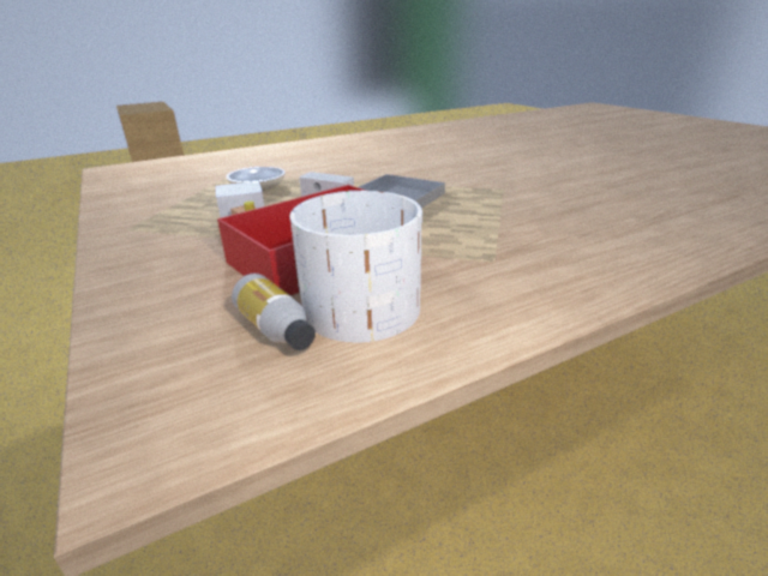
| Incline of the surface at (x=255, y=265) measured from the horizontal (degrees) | 90 |
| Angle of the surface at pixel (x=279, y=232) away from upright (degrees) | 0 |
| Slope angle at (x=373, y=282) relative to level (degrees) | 90 |
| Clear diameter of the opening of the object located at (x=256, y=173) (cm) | 11 |
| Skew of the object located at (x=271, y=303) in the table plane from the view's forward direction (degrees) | 38 |
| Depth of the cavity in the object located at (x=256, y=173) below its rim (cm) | 3 |
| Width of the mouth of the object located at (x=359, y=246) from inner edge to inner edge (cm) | 14 |
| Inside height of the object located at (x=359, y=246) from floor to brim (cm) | 12 |
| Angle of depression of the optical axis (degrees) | 29 |
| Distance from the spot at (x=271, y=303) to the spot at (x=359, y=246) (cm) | 12 |
